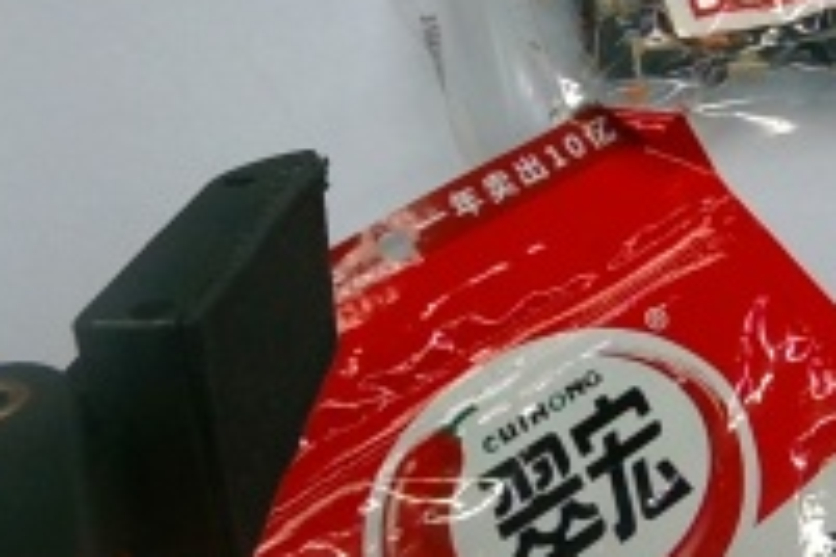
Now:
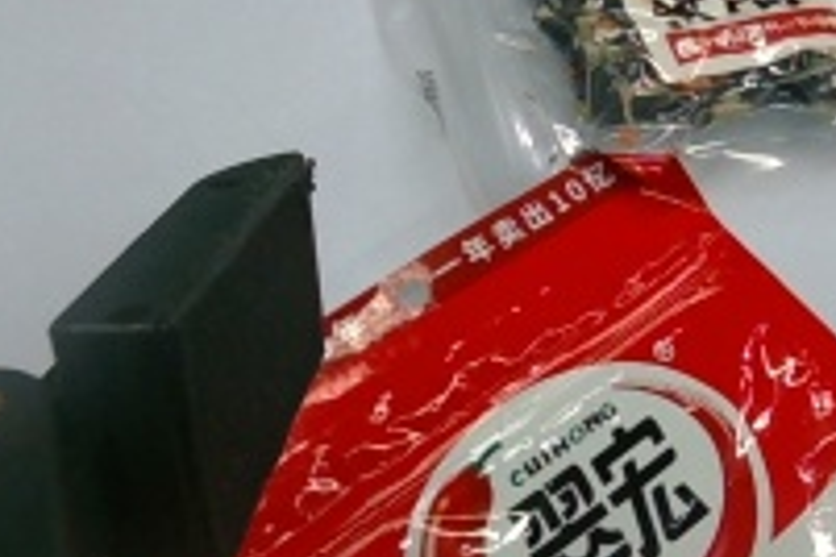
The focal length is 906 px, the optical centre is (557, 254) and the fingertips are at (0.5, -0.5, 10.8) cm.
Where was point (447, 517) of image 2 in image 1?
[412, 480]
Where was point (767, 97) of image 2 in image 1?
[787, 56]
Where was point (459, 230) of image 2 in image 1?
[448, 182]
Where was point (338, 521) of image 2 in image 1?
[300, 479]
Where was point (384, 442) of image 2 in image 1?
[353, 400]
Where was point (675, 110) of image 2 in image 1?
[688, 66]
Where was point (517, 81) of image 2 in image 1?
[523, 28]
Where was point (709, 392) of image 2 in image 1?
[700, 364]
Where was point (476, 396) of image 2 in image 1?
[453, 357]
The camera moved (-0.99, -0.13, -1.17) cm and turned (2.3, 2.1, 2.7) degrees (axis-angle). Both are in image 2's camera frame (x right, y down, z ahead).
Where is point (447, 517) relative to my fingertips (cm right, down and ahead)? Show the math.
Same point in image 1: (412, 480)
Lens distortion: small
With the camera's turn undone = (412, 480) rotated by (-2.3, -2.1, -2.7) degrees = (388, 528)
Parallax in x = 388 - 447 = -59 px
Pixels from centre = 388 - 557 = -169 px
Depth = (focal length × move right - pixels from centre × move ahead) / parallax = (906 × (-0.99) - (-169) × (-1.17)) / (-59) = (-896.94 - 197.73) / (-59) = -1094.67 / (-59) = 18.6 cm
Right of the camera = (x - centre x) × depth / focal length = (447 - 557) × 18.6 / 906 = -2.3 cm
Down from the camera = (y - centre y) × depth / focal length = (517 - 254) × 18.6 / 906 = 5.4 cm
Offset = (right, down, depth) - fingertips = (-2.3, 5.4, 18.6) - (0.5, -0.5, 10.8) = (-2.8, 5.9, 7.8) cm
Would closing now pinch that exact spot? no
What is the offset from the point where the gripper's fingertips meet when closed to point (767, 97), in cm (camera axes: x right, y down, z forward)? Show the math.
Same point in image 1: (787, 56)
Lens distortion: small
With the camera's turn undone = (787, 56) rotated by (-2.3, -2.1, -2.7) degrees = (742, 86)
Parallax in x = 742 - 767 = -25 px
Pixels from centre = 742 - 557 = 185 px
Depth = (focal length × move right - pixels from centre × move ahead) / parallax = (906 × (-0.99) - 185 × (-1.17)) / (-25) = (-896.94 - (-216.45)) / (-25) = -680.49 / (-25) = 27.2 cm
Right of the camera = (x - centre x) × depth / focal length = (767 - 557) × 27.2 / 906 = 6.3 cm
Down from the camera = (y - centre y) × depth / focal length = (97 - 254) × 27.2 / 906 = -4.7 cm
Offset = (right, down, depth) - fingertips = (6.3, -4.7, 27.2) - (0.5, -0.5, 10.8) = (5.8, -4.2, 16.4) cm
Would closing now pinch that exact spot? no
